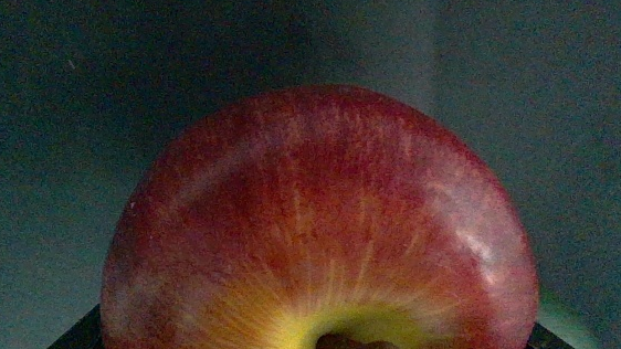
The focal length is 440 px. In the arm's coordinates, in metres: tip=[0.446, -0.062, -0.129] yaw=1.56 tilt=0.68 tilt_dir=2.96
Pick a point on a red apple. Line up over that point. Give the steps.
Red apple: at (317, 285)
Where the gripper would land: (302, 299)
Gap right in the picture ≈ -0.006 m, ignoring height (the point only appears right of the landing spot because of the viewpoint)
Gap up in the picture ≈ 0.005 m
Picture right, in the arm's axes = (cos(yaw), sin(yaw)) = (cos(1.56), sin(1.56)) = (0.011, 1.000)
Picture up, in the arm's axes = (-sin(yaw), cos(yaw)) = (-1.000, 0.011)
Move = gap right · picture right + gap up · picture up = -0.006 · (0.011, 1.000) + 0.005 · (-1.000, 0.011) = (-0.005, -0.006) m
New position = tip + move = (0.446, -0.062) + (-0.005, -0.006) = (0.441, -0.068) m
Length of the move = √((-0.005)² + (-0.006)²) = 0.008 m
Lined up before the move (within 0.02 m)? 0.008 < 0.02, so yes
